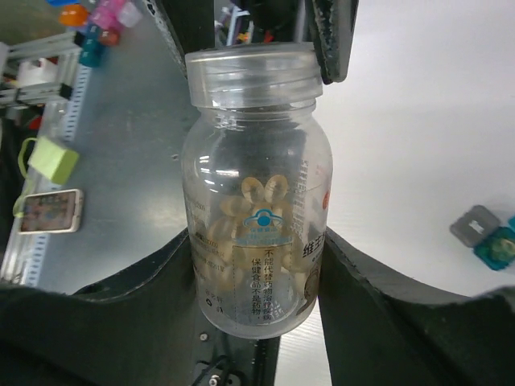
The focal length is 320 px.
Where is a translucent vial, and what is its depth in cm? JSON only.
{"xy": [258, 158], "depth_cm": 8.6}
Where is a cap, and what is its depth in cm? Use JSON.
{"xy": [244, 75], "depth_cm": 7.7}
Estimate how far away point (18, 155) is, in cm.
72.9
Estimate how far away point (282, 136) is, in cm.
8.7
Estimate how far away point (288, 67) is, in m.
0.078
